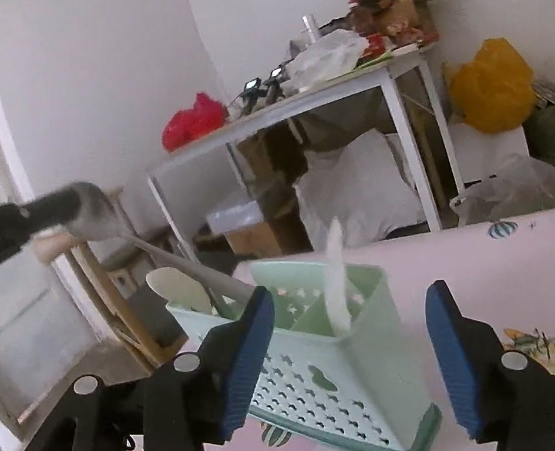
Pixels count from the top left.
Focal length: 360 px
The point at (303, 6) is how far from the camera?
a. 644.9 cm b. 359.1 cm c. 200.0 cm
c
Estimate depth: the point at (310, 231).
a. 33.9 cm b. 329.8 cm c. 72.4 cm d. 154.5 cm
d
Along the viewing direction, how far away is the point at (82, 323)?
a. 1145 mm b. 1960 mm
b
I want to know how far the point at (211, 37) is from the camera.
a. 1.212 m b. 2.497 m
b
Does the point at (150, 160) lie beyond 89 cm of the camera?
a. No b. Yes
b
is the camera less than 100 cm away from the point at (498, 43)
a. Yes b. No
b
